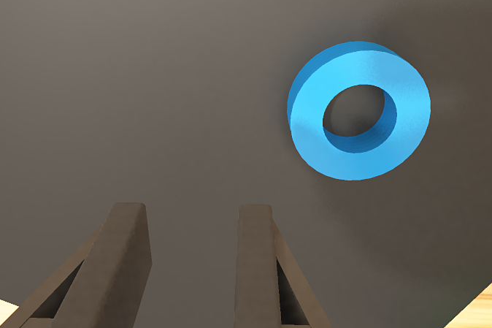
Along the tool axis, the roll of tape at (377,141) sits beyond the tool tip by 120 millimeters.
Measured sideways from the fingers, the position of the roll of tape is 69 millimeters right.
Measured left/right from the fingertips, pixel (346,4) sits 51 millimeters right.
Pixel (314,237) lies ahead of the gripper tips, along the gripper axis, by 134 millimeters.
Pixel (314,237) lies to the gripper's right.
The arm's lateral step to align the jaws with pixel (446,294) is 130 millimeters right.
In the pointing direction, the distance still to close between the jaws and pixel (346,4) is 134 millimeters.
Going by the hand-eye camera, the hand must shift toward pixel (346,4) up.
